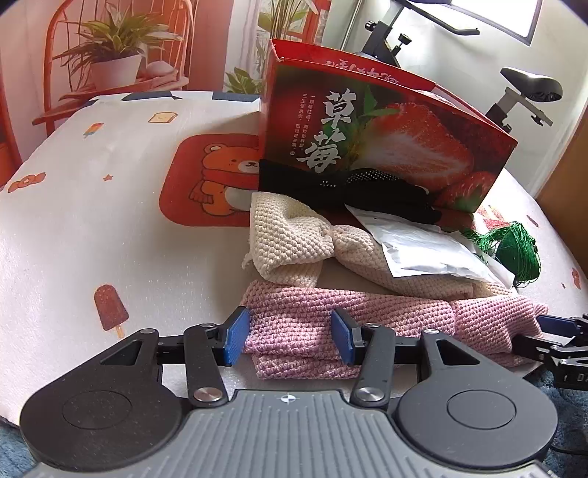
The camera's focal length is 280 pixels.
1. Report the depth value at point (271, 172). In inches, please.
8.6 in.
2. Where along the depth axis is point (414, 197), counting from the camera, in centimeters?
27.1 cm.
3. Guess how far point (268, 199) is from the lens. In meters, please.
0.200 m.
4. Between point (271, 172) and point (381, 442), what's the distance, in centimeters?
20.4 cm.
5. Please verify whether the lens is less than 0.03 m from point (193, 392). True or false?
False.
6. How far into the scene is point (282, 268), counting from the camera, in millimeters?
172 mm.
